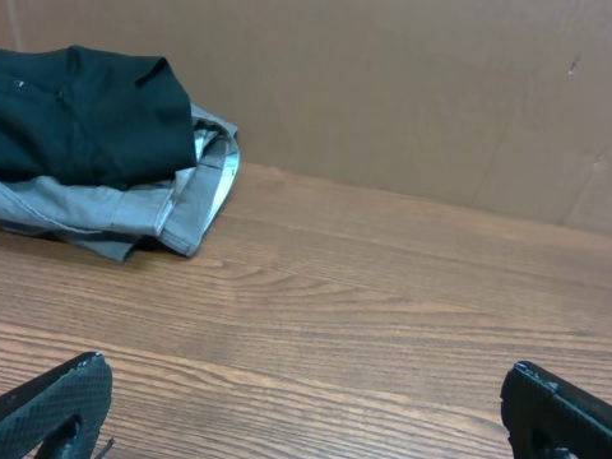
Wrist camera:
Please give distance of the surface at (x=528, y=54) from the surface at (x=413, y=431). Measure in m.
0.470 metres.
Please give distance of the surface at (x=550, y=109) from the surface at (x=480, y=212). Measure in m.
0.164 metres.
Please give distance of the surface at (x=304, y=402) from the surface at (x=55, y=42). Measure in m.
0.570 metres.
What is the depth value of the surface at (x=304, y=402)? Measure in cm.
28.2 centimetres.
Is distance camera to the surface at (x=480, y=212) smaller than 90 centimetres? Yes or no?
Yes.
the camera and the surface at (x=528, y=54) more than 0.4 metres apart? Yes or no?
Yes.
